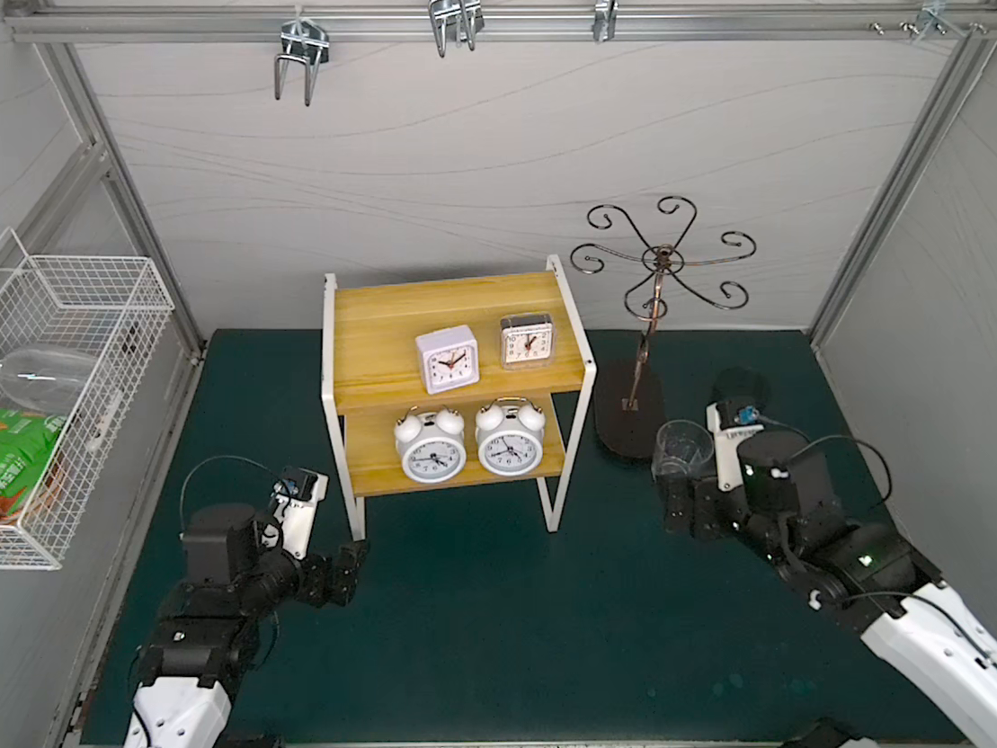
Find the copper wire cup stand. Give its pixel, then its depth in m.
(629, 393), 1.092 m
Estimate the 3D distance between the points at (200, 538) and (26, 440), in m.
0.184
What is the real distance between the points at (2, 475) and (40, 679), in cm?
42.7
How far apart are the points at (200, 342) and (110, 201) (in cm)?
31.6
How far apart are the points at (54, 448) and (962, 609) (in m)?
0.760
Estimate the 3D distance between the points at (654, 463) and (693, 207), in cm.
39.1
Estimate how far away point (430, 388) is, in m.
0.708
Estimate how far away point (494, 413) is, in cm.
79.4
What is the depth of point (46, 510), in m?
0.589
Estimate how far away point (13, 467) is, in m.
0.561
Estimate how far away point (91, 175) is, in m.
0.896
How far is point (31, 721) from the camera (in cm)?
80.3
